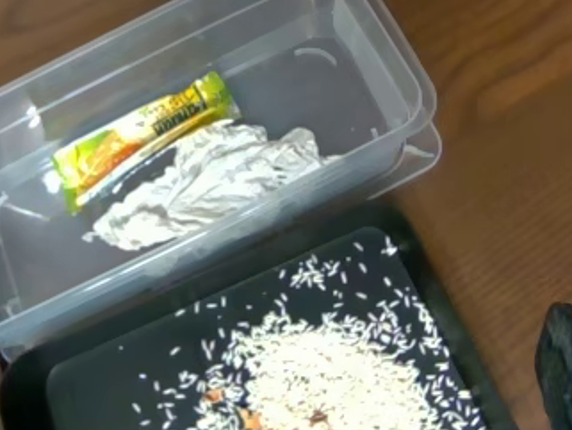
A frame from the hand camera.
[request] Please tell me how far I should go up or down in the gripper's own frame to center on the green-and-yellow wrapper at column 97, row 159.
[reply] Down: 10.7 cm
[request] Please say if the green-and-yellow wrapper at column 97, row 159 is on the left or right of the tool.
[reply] Left
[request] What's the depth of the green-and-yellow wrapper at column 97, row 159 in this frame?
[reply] 40.0 cm
